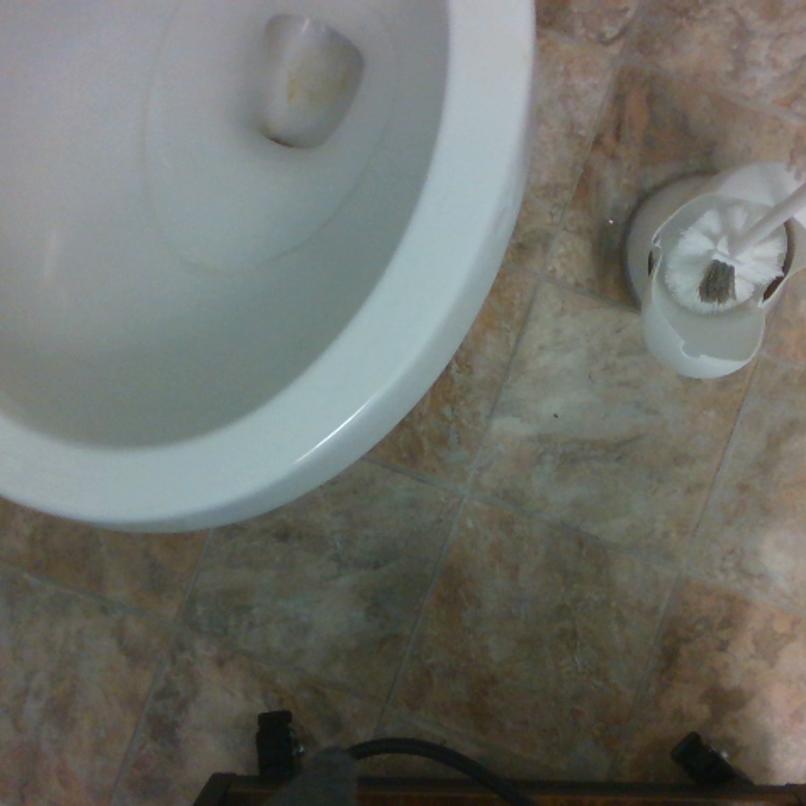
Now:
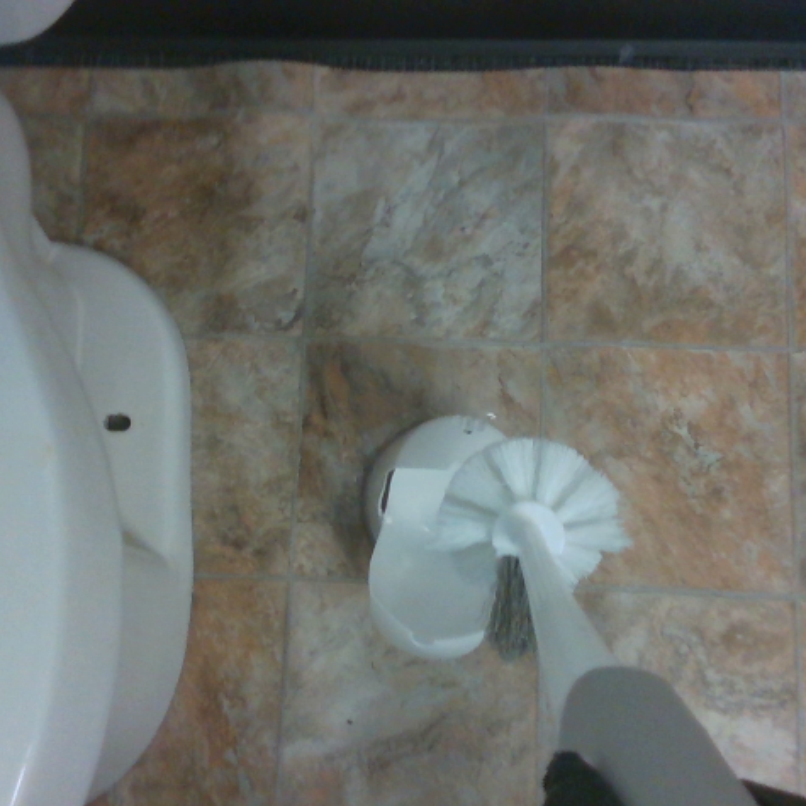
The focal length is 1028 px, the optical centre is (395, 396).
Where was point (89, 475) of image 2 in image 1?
[538, 91]
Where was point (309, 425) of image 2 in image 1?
[600, 143]
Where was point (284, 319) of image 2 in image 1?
[607, 34]
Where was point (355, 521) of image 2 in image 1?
[614, 245]
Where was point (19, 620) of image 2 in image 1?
[470, 191]
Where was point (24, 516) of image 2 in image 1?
[494, 105]
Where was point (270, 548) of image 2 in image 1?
[531, 246]
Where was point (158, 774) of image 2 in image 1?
hidden
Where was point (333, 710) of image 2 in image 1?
[545, 400]
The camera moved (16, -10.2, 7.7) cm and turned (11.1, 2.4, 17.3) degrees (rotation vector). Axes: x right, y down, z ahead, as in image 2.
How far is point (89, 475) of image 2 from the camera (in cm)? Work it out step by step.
Same point in image 1: (538, 91)
Lens distortion: small
With the camera's turn undone = (538, 91) rotated by (-11.1, -2.4, -17.3) degrees = (426, 275)
Shift in x = 426 - 89 = 337 px
Pixels from centre = 426 - 395 = 31 px
Depth = (focal length × move right - pixels from centre × move ahead) / shift = (1028 × 16 - 31 × 7.7) / 337 = (16448 - 238.7) / 337 = 16209.3 / 337 = 48.1 cm
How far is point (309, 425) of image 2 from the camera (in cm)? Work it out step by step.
Same point in image 1: (600, 143)
Lens distortion: small
With the camera's turn undone = (600, 143) rotated by (-11.1, -2.4, -17.3) degrees = (498, 304)
Shift in x = 498 - 309 = 189 px
Pixels from centre = 498 - 395 = 103 px
Depth = (focal length × move right - pixels from centre × move ahead) / shift = (1028 × 16 - 103 × 7.7) / 189 = (16448 - 793.1) / 189 = 15654.9 / 189 = 82.8 cm
